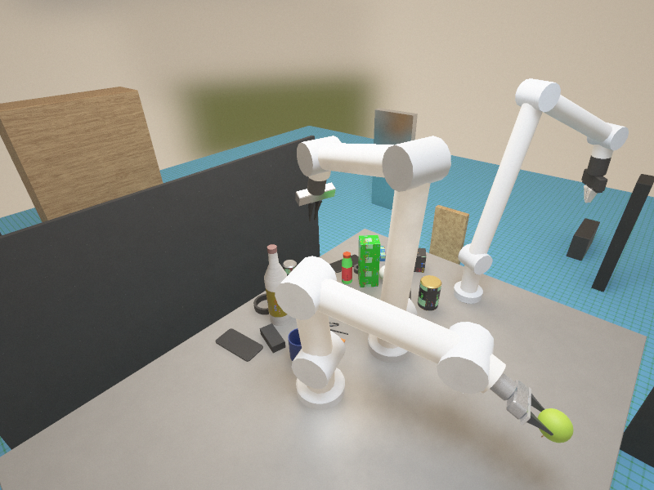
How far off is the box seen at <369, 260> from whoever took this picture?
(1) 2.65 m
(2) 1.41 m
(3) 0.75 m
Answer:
(2) 1.41 m
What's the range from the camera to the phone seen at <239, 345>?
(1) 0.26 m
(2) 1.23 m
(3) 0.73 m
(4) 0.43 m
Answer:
(2) 1.23 m
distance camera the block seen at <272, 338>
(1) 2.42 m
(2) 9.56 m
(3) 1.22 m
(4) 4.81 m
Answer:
(3) 1.22 m
